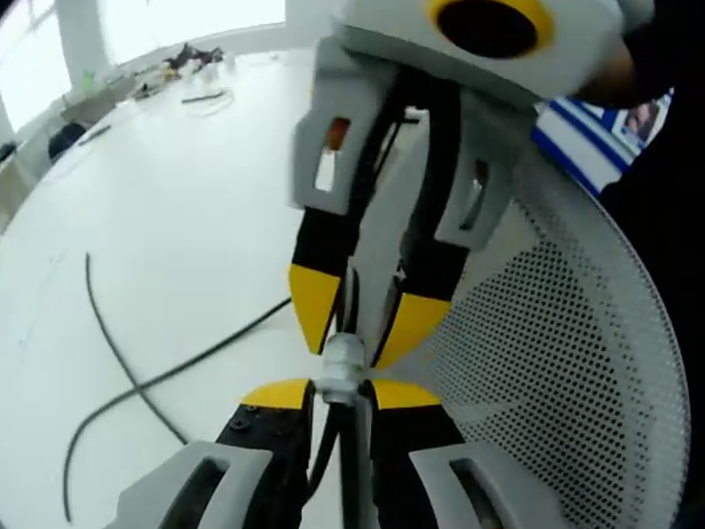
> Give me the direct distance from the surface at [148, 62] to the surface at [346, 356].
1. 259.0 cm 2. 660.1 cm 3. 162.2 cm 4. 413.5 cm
1
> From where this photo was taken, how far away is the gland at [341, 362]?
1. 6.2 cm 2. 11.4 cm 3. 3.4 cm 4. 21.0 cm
2
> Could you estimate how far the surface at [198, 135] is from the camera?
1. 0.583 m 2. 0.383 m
1
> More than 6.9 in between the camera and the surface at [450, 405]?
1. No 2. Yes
2
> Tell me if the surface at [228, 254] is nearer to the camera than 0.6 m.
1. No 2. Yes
2
